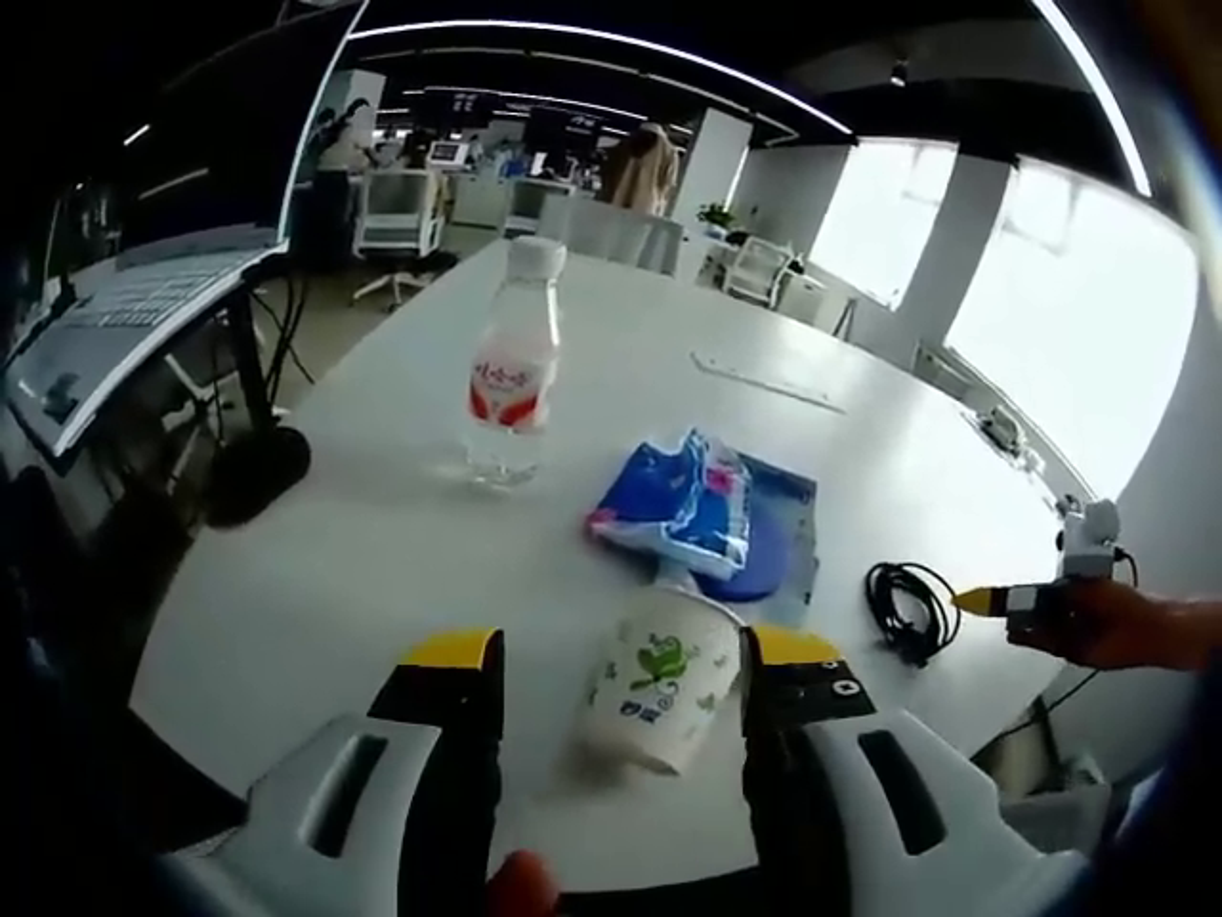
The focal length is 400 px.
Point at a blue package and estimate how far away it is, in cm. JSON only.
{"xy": [676, 507], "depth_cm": 27.1}
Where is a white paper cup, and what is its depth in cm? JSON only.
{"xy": [673, 660], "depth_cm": 15.9}
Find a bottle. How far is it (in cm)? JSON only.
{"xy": [520, 342], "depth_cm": 21.4}
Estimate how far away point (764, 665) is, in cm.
8.6
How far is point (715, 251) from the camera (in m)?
3.338
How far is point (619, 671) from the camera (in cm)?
16.0
